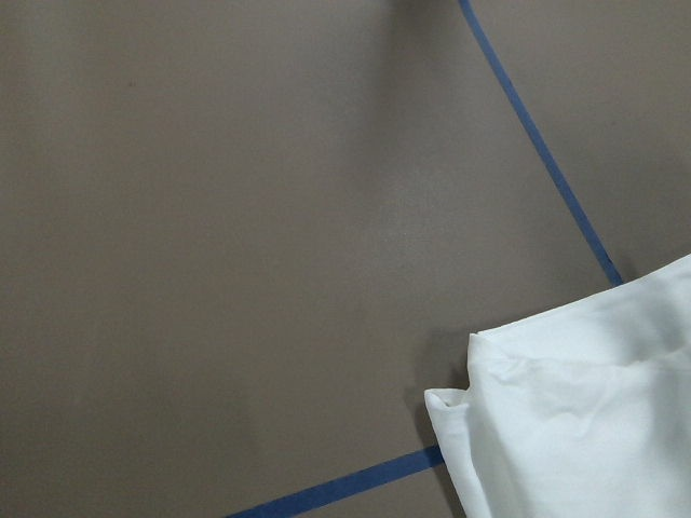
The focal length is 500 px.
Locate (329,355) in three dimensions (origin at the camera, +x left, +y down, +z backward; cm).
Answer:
(0.9, 5.4, -28.7)

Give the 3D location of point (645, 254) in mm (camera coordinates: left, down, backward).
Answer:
(-209, -5, -350)

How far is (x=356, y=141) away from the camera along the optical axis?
353 mm

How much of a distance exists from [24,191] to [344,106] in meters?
0.215

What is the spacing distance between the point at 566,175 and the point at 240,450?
0.953 ft

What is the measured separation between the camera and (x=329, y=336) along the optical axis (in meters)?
0.292

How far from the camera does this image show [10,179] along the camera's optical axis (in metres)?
0.304

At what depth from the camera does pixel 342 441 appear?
0.269 meters

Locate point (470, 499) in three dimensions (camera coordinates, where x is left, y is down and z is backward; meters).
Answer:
(-0.065, 0.124, -0.263)

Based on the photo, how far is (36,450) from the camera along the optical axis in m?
0.246

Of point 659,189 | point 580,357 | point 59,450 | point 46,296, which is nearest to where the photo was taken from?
point 59,450

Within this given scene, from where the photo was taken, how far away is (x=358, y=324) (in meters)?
0.297

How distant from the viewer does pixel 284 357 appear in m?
0.283

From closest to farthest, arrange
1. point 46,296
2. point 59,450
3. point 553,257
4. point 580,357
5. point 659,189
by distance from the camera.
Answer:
point 59,450, point 46,296, point 580,357, point 553,257, point 659,189

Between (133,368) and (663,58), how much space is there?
0.490 metres

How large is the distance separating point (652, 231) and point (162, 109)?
0.354 meters

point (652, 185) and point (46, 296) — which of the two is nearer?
point (46, 296)

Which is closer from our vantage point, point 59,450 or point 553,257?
point 59,450

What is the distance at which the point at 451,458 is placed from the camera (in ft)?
0.884

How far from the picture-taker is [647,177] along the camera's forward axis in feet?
1.244

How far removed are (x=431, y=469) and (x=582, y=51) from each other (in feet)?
1.202

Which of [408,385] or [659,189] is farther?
[659,189]

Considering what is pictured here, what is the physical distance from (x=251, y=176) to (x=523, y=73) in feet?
0.784
